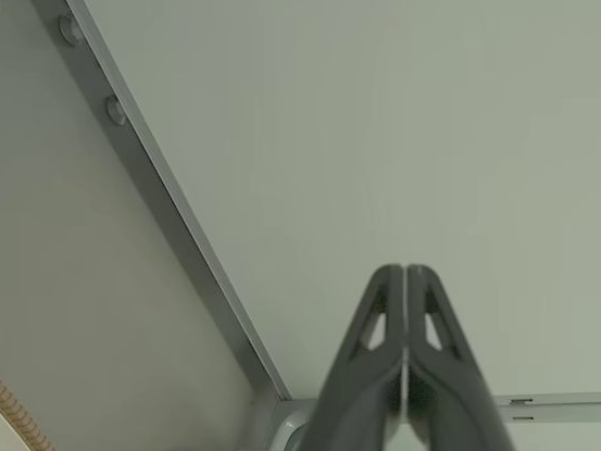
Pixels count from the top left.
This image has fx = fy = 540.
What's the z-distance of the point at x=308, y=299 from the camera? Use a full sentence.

The scene depth at the point at x=308, y=299 is 30.3 in.

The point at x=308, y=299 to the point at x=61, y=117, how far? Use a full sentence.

The vector from the point at x=308, y=299 to the point at x=61, y=117 has a length of 15.0 in.

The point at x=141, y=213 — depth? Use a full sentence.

The distance between the camera and the point at x=141, y=213 comes out to 30.4 in.

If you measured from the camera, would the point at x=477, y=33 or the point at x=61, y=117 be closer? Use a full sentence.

The nearer to the camera, of the point at x=477, y=33 and the point at x=61, y=117, is the point at x=477, y=33.

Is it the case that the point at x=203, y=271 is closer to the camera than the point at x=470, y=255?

No

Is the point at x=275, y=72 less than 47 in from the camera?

Yes

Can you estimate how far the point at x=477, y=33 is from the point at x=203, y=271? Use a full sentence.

In the real scene, the point at x=203, y=271 and the point at x=477, y=33 are separated by 22.0 in, point to point.

